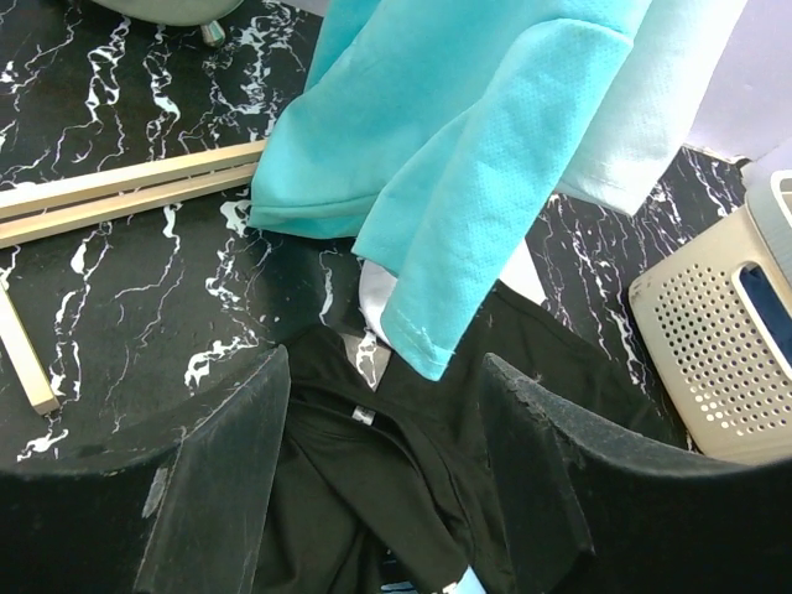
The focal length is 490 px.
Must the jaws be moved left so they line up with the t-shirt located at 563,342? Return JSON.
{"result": false}

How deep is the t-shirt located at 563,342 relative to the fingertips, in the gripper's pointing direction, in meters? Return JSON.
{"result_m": 0.216}

